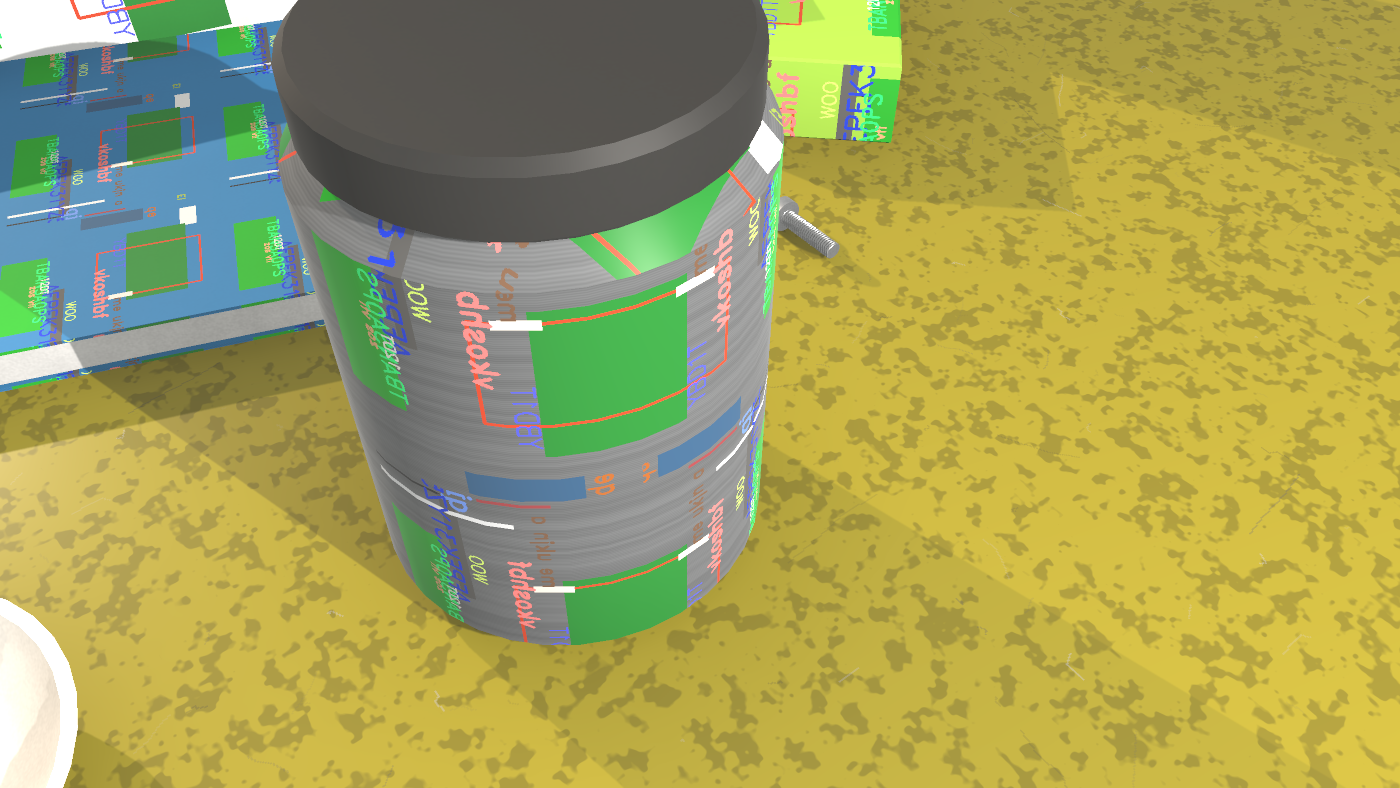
Question: Based on this photo, what's the distance between the spot at column 699, row 62 and the bolt @ column 804, row 228 (cm)? Round it. Just the number.
Answer: 16

Question: closer one? the spot at column 129, row 95 / the jar @ column 544, row 289
Answer: jar @ column 544, row 289

Question: How far away does the bolt @ column 804, row 228 sit from the point where this was shot (cm)? Round it. Just the number.
Answer: 33

Question: How far apart, point to point, are the spot at column 129, row 95 and the jar @ column 544, row 289 (cm)? Round it. Just the number.
Answer: 26

Question: which of the spot at column 1203, row 556 and the spot at column 693, row 155 does the camera see from farther away
Answer: spot at column 1203, row 556

Question: Looking at this photo, what's the depth of the spot at column 699, row 62 (cm)? Round it. Just the number.
Answer: 18

Question: how about the spot at column 54, row 455, is it farther than 20 cm from the camera
Reply YES or NO.
Answer: YES.

